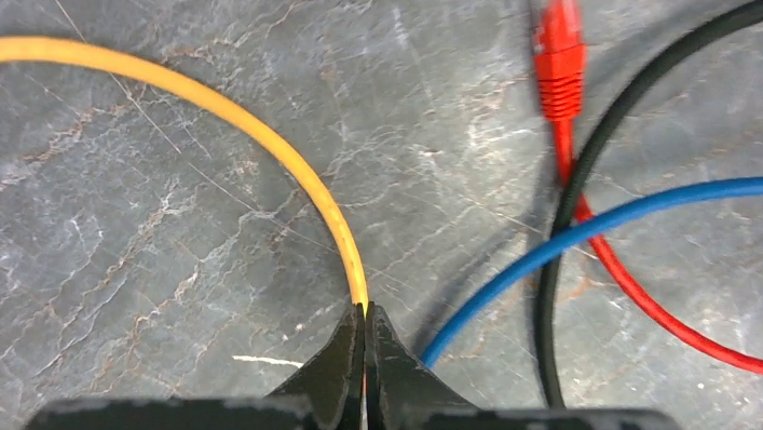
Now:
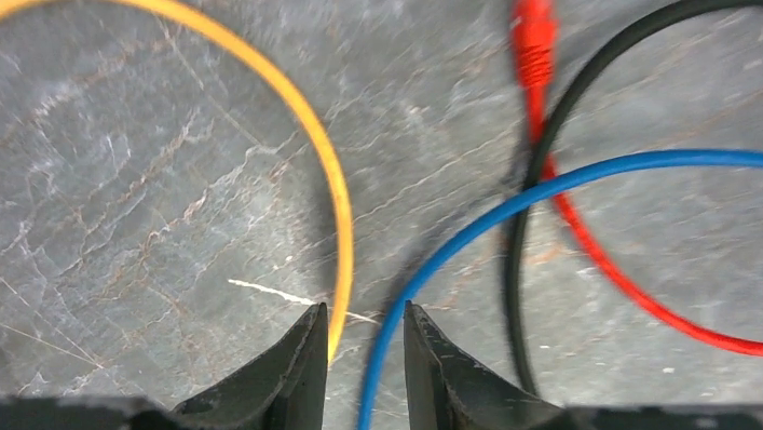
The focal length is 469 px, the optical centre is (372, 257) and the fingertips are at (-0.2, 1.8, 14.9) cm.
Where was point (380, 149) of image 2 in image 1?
[391, 201]
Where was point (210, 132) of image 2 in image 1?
[195, 202]
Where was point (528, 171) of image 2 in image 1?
[558, 211]
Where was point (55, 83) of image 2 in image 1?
out of view
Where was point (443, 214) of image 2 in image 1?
[464, 262]
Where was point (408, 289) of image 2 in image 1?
[436, 343]
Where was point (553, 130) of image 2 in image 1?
[586, 165]
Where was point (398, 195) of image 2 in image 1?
[415, 247]
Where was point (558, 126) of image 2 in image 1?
[592, 161]
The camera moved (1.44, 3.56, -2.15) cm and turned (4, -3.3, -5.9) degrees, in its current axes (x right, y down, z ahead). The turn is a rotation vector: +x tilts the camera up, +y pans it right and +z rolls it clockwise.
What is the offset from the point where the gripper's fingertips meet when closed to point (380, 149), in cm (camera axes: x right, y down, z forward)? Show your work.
Same point in image 1: (391, 201)
Lens distortion: small
Corrected for the turn = (391, 201) rotated by (-4, 3.3, 5.9) degrees = (422, 237)
Parallax in y = 237 - 149 = 88 px
Pixels from centre = 237 - 257 = -20 px
Depth = (focal length · move down - pixels from centre · move ahead) / parallax = (469 · 3.56 - (-20) · (-2.15)) / 88 = (1669.64 - 43) / 88 = 1626.64 / 88 = 18.5 cm
Right of the camera = (x - centre x) · depth / focal length = (380 - 372) · 18.5 / 469 = 0.3 cm
Down from the camera = (y - centre y) · depth / focal length = (149 - 257) · 18.5 / 469 = -4.3 cm
From the fingertips = (right, down, depth) - fingertips = (0.3, -4.3, 18.5) - (-0.2, 1.8, 14.9) = (0.5, -6.1, 3.6) cm
Would the fingertips close on that exact spot? no
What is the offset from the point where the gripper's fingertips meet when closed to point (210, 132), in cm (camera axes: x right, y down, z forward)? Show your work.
Same point in image 1: (195, 202)
Lens distortion: small
Corrected for the turn = (195, 202) rotated by (-4, 3.3, 5.9) degrees = (231, 220)
Parallax in y = 220 - 132 = 88 px
Pixels from centre = 220 - 257 = -37 px
Depth = (focal length · move down - pixels from centre · move ahead) / parallax = (469 · 3.56 - (-37) · (-2.15)) / 88 = (1669.64 - 79.55) / 88 = 1590.09 / 88 = 18.1 cm
Right of the camera = (x - centre x) · depth / focal length = (210 - 372) · 18.1 / 469 = -6.3 cm
Down from the camera = (y - centre y) · depth / focal length = (132 - 257) · 18.1 / 469 = -4.8 cm
From the fingertips = (right, down, depth) - fingertips = (-6.3, -4.8, 18.1) - (-0.2, 1.8, 14.9) = (-6.1, -6.6, 3.2) cm
Would the fingertips close on that exact spot? no
